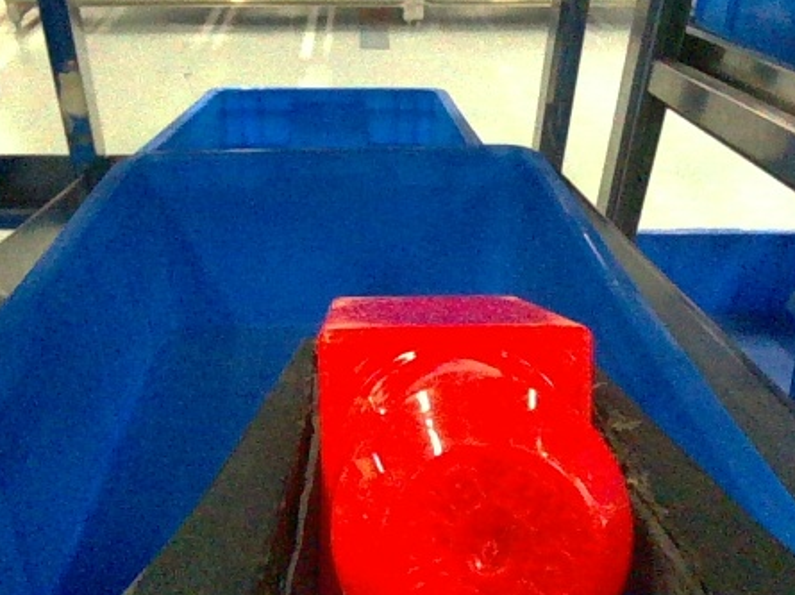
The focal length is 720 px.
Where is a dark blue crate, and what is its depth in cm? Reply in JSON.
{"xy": [225, 118], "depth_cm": 100.2}
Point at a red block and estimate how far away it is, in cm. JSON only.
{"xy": [476, 494], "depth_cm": 6.4}
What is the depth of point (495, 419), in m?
0.07
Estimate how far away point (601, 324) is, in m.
0.39
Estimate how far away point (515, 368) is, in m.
0.08
